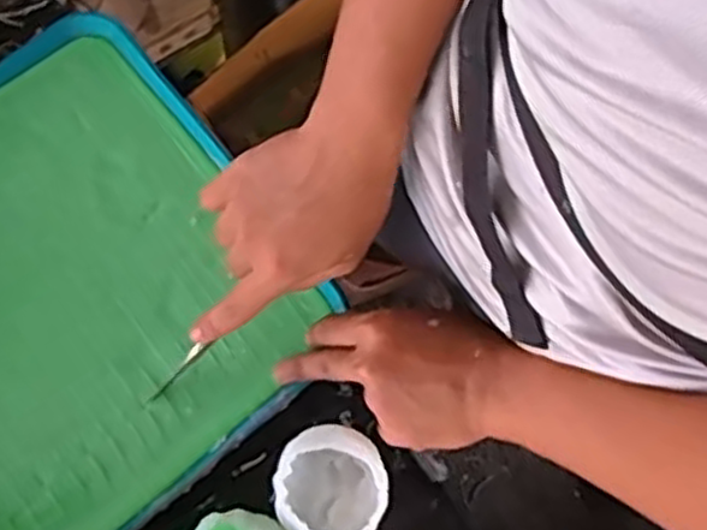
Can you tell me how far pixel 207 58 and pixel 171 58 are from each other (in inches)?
3.19

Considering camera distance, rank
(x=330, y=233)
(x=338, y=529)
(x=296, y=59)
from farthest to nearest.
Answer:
(x=296, y=59), (x=338, y=529), (x=330, y=233)

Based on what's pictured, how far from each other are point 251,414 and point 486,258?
223 millimetres

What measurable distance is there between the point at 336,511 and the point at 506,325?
0.175 meters

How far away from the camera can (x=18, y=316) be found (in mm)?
610

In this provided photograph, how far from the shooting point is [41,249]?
0.621 m

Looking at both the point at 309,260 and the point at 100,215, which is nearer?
the point at 309,260

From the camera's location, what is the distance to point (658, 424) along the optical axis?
1.405 feet

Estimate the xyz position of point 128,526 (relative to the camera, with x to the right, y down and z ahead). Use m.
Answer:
(-0.154, 0.176, 0.583)

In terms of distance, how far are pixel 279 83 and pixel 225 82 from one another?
0.440ft

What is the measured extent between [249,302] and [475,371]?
0.471 feet

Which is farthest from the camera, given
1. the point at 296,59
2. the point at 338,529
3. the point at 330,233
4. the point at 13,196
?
the point at 296,59

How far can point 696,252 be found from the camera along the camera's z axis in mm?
342

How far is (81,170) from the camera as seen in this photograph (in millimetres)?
633

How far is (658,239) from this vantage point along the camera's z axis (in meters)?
0.350

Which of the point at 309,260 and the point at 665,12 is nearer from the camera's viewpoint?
the point at 665,12

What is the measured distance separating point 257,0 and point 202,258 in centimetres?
90.3

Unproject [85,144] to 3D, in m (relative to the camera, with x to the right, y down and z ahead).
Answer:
(-0.207, -0.093, 0.636)

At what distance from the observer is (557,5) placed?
0.339 metres

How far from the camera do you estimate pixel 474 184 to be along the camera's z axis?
44.3 centimetres

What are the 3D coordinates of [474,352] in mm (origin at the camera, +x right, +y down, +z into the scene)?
(71, 51, 531)

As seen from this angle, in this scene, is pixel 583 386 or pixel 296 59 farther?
pixel 296 59

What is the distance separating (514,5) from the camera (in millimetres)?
370
